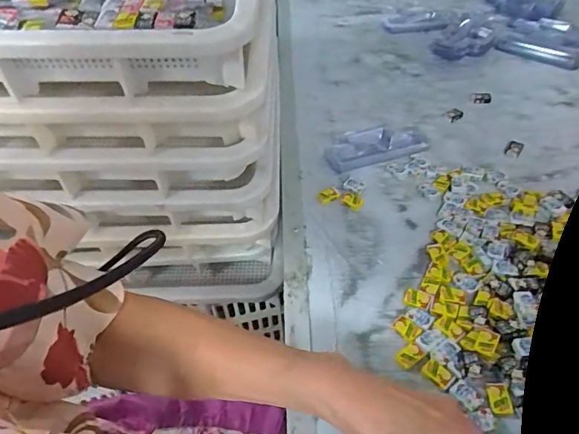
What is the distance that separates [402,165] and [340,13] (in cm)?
50.9

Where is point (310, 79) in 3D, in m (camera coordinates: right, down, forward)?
(0.037, -0.243, 0.827)

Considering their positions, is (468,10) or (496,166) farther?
(468,10)

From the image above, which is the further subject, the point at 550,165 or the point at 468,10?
the point at 468,10

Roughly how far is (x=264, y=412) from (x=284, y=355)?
213 millimetres

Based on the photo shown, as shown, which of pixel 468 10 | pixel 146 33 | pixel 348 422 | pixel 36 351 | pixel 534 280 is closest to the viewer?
pixel 36 351

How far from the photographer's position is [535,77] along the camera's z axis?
0.757 metres

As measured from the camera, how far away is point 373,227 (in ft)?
1.824

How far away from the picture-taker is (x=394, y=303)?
481 millimetres

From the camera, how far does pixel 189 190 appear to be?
20.27 inches

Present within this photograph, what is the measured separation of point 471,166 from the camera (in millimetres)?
607

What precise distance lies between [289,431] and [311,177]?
322mm

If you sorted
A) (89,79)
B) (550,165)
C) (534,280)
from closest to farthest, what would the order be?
(89,79), (534,280), (550,165)

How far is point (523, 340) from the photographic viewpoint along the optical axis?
16.93 inches

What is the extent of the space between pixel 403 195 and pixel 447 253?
10.6 centimetres

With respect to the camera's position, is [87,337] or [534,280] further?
[534,280]

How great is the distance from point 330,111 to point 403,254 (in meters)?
0.306

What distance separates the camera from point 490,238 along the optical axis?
52.1 cm

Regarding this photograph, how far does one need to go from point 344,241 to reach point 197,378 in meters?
0.260

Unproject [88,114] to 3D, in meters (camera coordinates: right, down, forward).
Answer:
(-0.181, -0.092, 0.423)

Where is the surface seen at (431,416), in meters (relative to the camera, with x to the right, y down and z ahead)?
(0.097, 0.137, 0.321)

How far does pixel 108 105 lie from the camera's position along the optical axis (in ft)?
1.363

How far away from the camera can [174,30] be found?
0.379 meters
